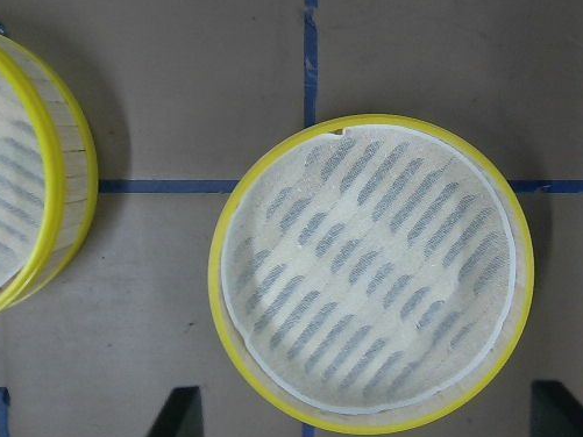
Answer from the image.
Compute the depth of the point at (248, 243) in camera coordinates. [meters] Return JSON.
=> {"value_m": 0.404}
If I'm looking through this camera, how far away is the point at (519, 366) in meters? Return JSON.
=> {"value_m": 0.434}
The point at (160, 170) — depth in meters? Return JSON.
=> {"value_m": 0.423}
